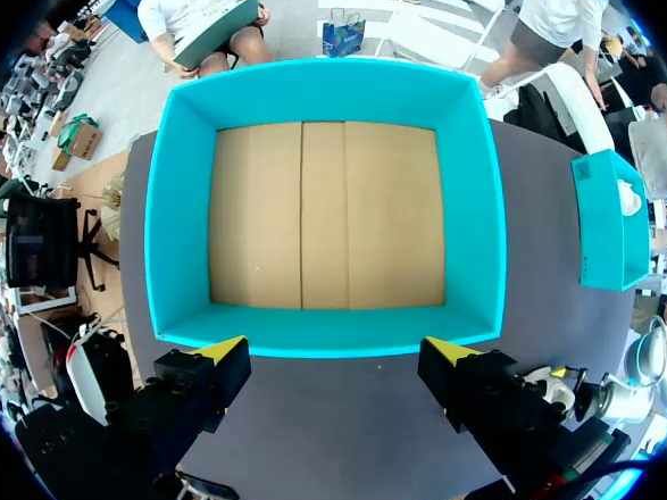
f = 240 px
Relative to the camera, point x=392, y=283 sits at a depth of thirty-three centimetres.
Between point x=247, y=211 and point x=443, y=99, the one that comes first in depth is point x=443, y=99.
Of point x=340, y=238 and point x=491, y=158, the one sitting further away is point x=340, y=238.
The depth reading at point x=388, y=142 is thirty-three centimetres.
